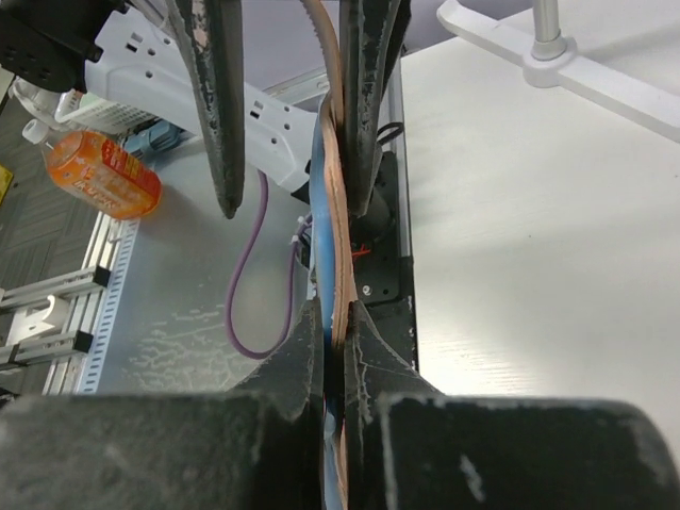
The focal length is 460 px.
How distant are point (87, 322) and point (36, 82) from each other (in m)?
0.461

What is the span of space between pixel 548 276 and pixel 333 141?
37.3 centimetres

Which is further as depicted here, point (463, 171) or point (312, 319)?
point (463, 171)

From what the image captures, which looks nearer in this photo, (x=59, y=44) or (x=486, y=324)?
(x=59, y=44)

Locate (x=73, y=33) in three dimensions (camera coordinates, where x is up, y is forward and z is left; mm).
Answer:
(161, 332, 193)

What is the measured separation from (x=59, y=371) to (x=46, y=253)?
2.111 m

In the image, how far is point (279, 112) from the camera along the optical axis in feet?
1.319

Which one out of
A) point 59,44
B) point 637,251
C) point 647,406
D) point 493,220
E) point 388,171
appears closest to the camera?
point 59,44

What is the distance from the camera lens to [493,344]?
42.6 centimetres

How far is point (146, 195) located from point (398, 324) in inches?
19.00

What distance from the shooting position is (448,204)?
51.4cm

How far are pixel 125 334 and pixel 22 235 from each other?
2.562 meters

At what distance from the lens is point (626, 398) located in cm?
36.1

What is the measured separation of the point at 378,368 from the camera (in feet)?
0.292

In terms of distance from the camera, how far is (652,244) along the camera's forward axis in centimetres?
39.9

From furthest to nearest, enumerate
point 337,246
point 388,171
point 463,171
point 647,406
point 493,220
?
1. point 388,171
2. point 463,171
3. point 493,220
4. point 647,406
5. point 337,246

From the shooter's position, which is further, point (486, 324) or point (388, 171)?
point (388, 171)

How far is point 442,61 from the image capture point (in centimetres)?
61.1

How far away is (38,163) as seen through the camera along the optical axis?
9.937ft

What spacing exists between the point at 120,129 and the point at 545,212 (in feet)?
2.619

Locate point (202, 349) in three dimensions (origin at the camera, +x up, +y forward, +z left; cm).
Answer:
(-12.1, 58.6, 17.5)

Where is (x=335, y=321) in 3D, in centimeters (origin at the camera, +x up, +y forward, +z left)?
(-1.6, 11.4, 0.1)

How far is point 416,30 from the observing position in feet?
2.159
